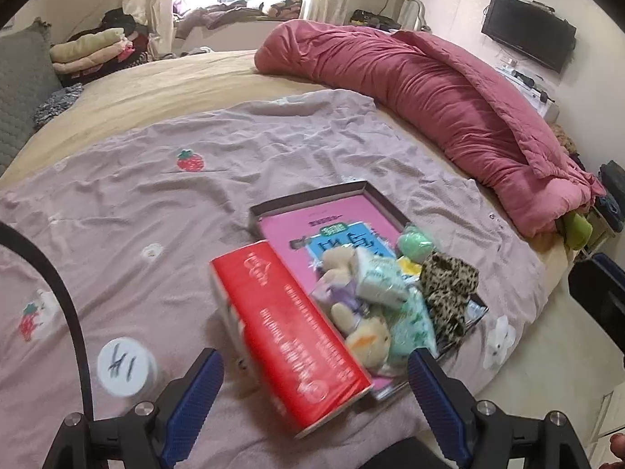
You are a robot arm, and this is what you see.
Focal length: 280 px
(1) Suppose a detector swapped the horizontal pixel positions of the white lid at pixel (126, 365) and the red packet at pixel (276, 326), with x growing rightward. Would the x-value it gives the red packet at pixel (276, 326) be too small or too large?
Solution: Too small
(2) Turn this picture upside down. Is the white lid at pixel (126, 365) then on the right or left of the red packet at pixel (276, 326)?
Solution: Right
